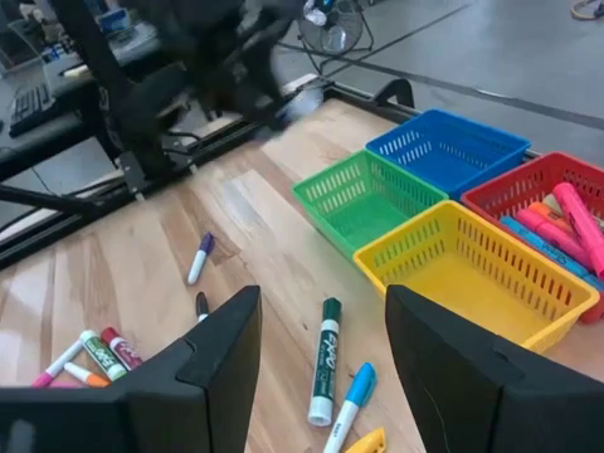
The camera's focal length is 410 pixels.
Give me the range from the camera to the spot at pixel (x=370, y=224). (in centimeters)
~48.9 centimeters
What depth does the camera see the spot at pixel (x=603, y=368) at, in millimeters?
~299 millimeters
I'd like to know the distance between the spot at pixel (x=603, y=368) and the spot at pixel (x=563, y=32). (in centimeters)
~333.4 centimeters
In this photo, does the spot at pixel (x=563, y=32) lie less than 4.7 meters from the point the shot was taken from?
yes
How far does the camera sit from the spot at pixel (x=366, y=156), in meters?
~0.512 meters
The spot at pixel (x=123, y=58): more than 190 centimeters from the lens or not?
no
